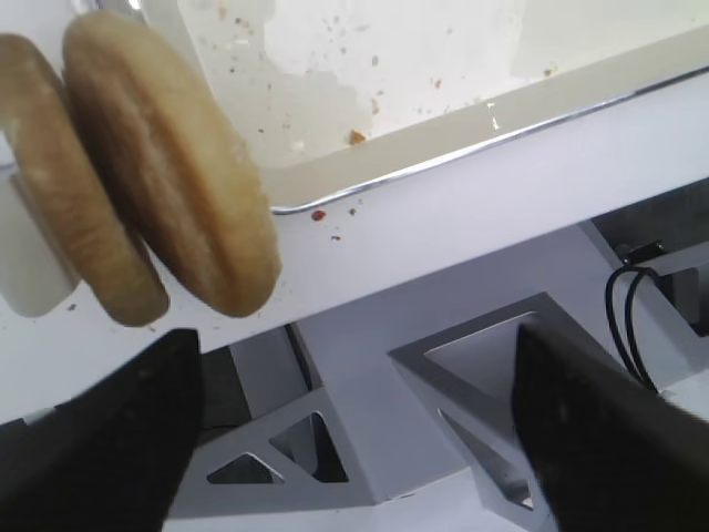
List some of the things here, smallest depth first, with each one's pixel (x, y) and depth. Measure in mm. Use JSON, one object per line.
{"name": "bread bun", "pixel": [57, 173], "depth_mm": 118}
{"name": "bread bun", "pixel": [167, 153], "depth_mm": 126}
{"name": "white tray", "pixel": [331, 100], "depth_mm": 208}

